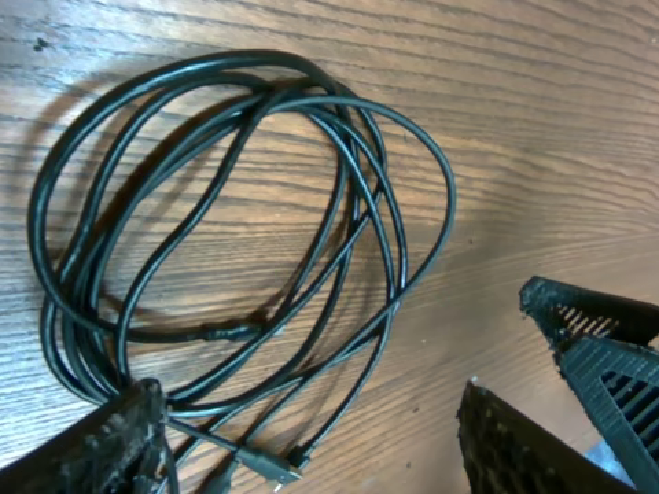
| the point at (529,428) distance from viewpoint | 73 mm |
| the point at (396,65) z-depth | 223 mm |
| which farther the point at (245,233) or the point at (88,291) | The point at (245,233) |
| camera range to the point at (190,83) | 163 mm |
